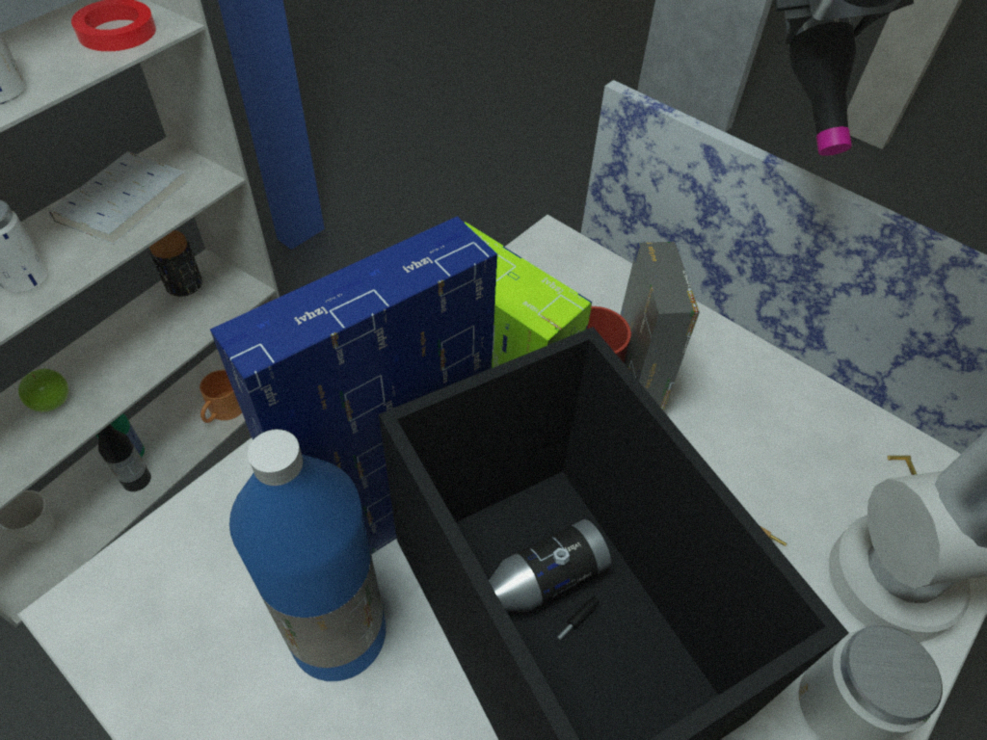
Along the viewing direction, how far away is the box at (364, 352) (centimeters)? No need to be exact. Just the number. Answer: 53
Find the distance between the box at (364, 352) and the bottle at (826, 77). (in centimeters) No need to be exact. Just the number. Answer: 54
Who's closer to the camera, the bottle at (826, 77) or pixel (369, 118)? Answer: bottle at (826, 77)
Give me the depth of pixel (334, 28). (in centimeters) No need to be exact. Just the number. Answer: 287
